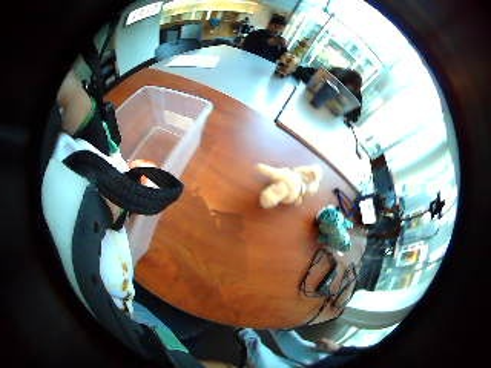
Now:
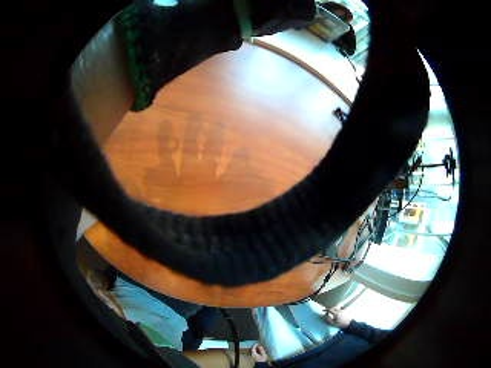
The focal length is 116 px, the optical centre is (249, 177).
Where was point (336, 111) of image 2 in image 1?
[335, 190]
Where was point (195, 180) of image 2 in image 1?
[254, 238]
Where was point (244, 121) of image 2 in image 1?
[283, 205]
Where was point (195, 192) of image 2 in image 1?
[253, 245]
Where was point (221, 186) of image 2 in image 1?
[268, 243]
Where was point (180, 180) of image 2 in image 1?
[245, 237]
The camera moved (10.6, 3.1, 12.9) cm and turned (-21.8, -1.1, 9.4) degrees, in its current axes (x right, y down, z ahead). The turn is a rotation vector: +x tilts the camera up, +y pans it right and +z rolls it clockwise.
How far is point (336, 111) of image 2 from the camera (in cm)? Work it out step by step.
Same point in image 1: (335, 190)
Lens distortion: too large to triangulate
Depth ≈ 22.8 cm
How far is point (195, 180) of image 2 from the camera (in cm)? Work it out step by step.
Same point in image 1: (254, 238)
Lens distortion: too large to triangulate
Depth ≈ 15.0 cm
